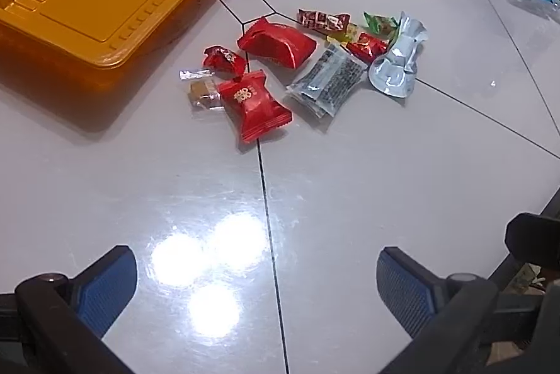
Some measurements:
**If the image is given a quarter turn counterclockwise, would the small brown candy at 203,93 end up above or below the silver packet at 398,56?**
below

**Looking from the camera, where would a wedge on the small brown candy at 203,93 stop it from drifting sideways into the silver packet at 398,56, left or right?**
right

